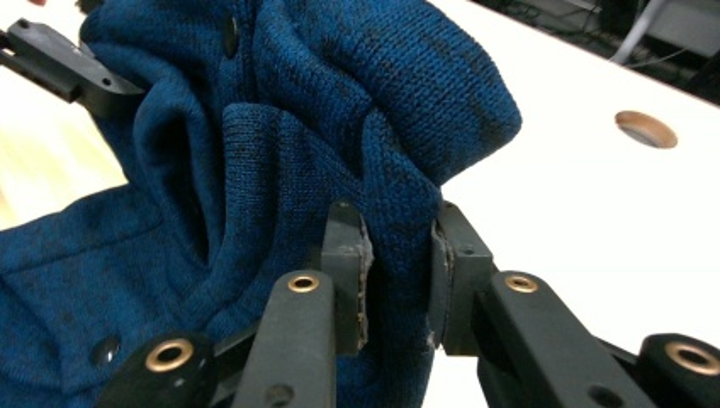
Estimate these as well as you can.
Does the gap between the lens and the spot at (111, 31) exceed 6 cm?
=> Yes.
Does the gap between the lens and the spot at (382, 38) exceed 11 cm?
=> No.
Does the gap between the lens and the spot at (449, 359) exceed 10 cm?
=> Yes.
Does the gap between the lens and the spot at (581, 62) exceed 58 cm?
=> No.
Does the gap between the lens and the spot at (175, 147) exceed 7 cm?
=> Yes.
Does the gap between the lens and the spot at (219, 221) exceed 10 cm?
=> Yes.
